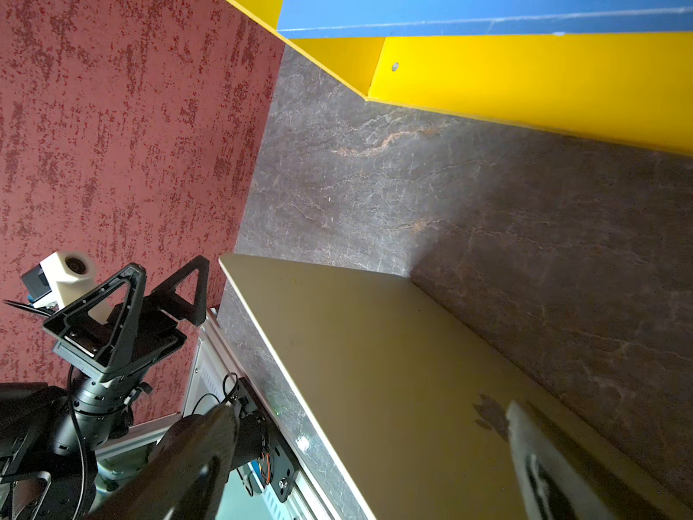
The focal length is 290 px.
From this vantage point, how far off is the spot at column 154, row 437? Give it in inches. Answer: 28 inches
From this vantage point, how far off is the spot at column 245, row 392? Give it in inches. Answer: 22 inches
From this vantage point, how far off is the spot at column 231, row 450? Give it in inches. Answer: 4 inches
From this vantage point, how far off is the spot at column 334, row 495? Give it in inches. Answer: 16 inches
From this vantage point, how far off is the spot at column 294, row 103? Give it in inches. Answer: 20 inches
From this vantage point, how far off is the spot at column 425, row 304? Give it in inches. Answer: 11 inches
